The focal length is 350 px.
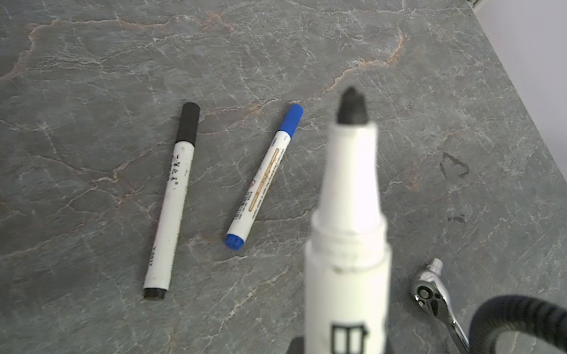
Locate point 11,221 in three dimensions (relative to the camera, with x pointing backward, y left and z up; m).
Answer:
(-0.232, 0.155, -0.023)

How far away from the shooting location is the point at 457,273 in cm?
33.8

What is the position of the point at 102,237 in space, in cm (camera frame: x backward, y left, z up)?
(-24.4, 11.2, -3.5)

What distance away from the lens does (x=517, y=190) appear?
0.429 m

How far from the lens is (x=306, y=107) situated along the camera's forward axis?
0.346m

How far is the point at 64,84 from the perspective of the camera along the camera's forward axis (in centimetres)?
27.3

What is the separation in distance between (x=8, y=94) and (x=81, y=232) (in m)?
0.101

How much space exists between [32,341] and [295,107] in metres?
0.231

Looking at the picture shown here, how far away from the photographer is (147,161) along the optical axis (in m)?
0.273

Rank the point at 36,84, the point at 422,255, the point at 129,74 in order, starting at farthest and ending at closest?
the point at 422,255 → the point at 129,74 → the point at 36,84

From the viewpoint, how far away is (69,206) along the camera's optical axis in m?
0.245

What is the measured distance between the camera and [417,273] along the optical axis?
1.005 ft

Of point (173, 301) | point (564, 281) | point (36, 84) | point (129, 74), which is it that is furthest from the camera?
point (564, 281)

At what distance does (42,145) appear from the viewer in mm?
253

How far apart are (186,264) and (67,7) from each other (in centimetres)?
21.1

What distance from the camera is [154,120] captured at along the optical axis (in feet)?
0.938

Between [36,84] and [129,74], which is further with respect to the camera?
[129,74]

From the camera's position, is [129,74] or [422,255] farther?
[422,255]

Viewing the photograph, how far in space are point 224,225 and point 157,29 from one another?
0.563ft

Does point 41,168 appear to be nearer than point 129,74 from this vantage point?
Yes

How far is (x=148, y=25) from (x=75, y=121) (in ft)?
0.341

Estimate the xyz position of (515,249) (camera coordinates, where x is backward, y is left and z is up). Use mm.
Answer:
(-384, -271, -78)

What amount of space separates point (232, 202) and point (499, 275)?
0.292 meters
